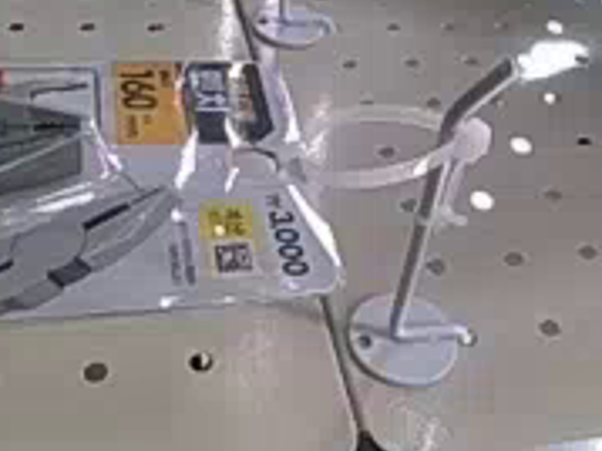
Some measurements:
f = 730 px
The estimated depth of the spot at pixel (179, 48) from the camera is 12.2 inches.
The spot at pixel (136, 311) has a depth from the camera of 4.9 inches.
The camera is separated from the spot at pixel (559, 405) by 8.3 inches.
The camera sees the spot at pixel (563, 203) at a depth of 10.7 inches.
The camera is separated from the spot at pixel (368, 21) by 13.7 inches.
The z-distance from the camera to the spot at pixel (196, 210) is 5.5 inches.
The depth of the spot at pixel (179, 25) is 12.8 inches.
